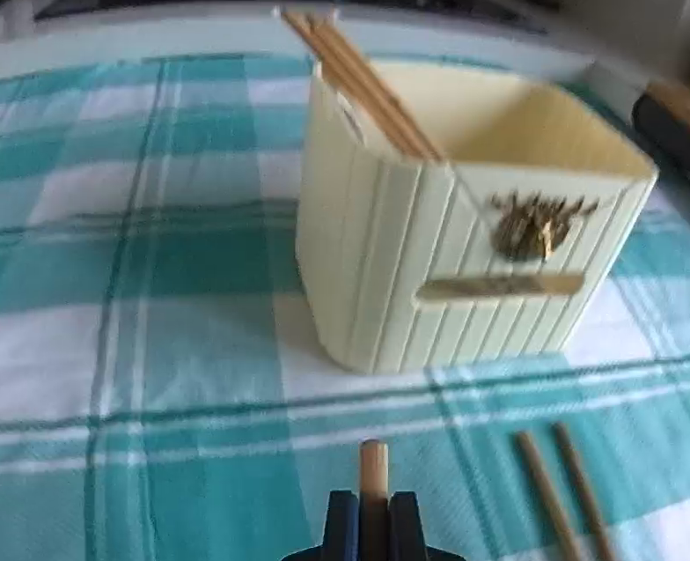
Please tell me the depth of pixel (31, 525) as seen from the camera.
19.2 centimeters, roughly.
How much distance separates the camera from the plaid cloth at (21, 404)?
I'd say 23.7 centimeters.
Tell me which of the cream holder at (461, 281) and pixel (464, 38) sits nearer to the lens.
Pretty sure it's the cream holder at (461, 281).
